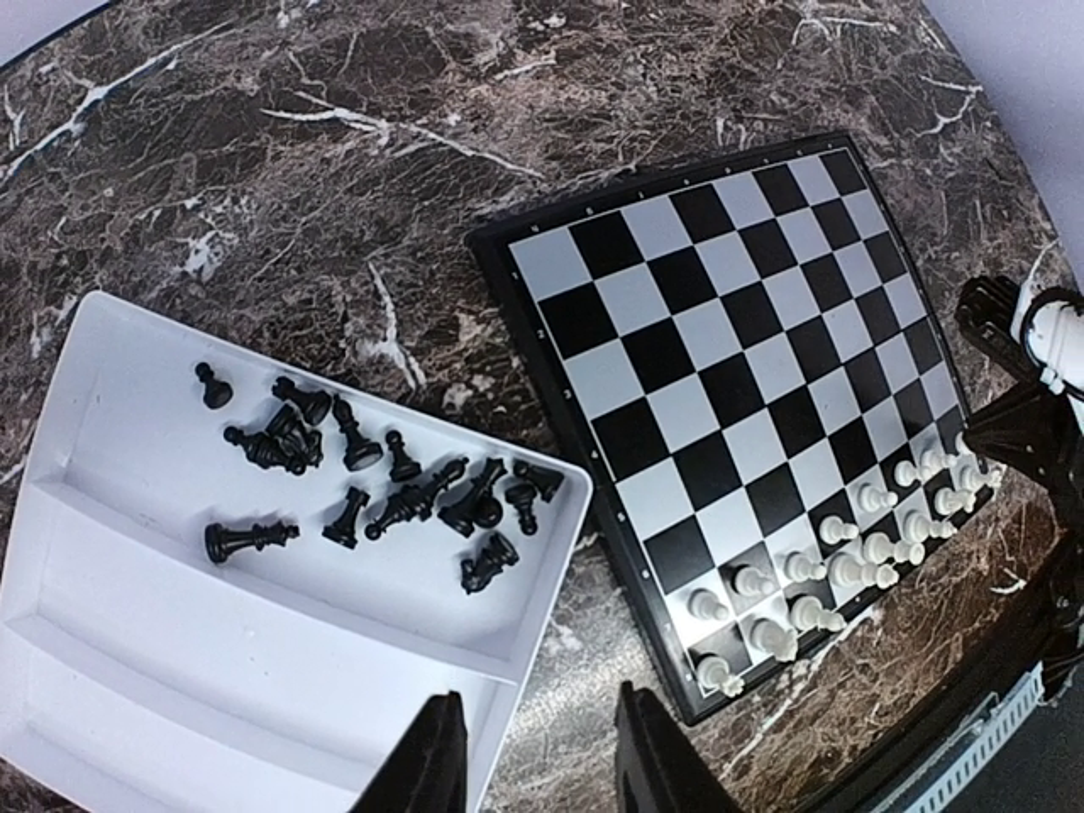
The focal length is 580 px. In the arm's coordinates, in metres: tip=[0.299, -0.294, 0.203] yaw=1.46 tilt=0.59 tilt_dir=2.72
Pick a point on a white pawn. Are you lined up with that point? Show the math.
White pawn: at (713, 669)
Going straight down, the gripper lands at: (465, 575)
Offset right in the picture ≈ 0.123 m
Offset up in the picture ≈ -0.056 m
Picture right, in the arm's axes = (cos(yaw), sin(yaw)) = (cos(1.46), sin(1.46)) = (0.111, 0.994)
Picture up, in the arm's axes = (-sin(yaw), cos(yaw)) = (-0.994, 0.111)
Move = offset right · picture right + offset up · picture up = 0.123 · (0.111, 0.994) + (-0.056) · (-0.994, 0.111) = (0.069, 0.116) m
New position = tip + move = (0.299, -0.294) + (0.069, 0.116) = (0.368, -0.178) m
Distance to move = √(0.069² + 0.116²) = 0.135 m
Lined up (within 0.02 m)? 0.135 ≥ 0.02, so no
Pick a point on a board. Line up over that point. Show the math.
Board: at (732, 342)
Going straight down, the gripper lands at: (465, 575)
Offset right in the picture ≈ 0.141 m
Offset up in the picture ≈ 0.114 m
Picture right, in the arm's axes = (cos(yaw), sin(yaw)) = (cos(1.46), sin(1.46)) = (0.111, 0.994)
Picture up, in the arm's axes = (-sin(yaw), cos(yaw)) = (-0.994, 0.111)
Move = offset right · picture right + offset up · picture up = 0.141 · (0.111, 0.994) + 0.114 · (-0.994, 0.111) = (-0.098, 0.153) m
New position = tip + move = (0.299, -0.294) + (-0.098, 0.153) = (0.201, -0.141) m
Distance to move = √((-0.098)² + 0.153²) = 0.182 m
Lined up before moving (within 0.02 m)? 0.182 ≥ 0.02, so no
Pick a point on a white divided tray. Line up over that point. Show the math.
White divided tray: at (171, 681)
Going straight down, the gripper lands at: (465, 575)
Offset right in the picture ≈ -0.158 m
Offset up in the picture ≈ -0.063 m
Picture right, in the arm's axes = (cos(yaw), sin(yaw)) = (cos(1.46), sin(1.46)) = (0.111, 0.994)
Picture up, in the arm's axes = (-sin(yaw), cos(yaw)) = (-0.994, 0.111)
Move = offset right · picture right + offset up · picture up = -0.158 · (0.111, 0.994) + (-0.063) · (-0.994, 0.111) = (0.045, -0.164) m
New position = tip + move = (0.299, -0.294) + (0.045, -0.164) = (0.344, -0.458) m
Distance to move = √(0.045² + (-0.164)²) = 0.170 m
Lined up before moving (within 0.02 m)? 0.170 ≥ 0.02, so no
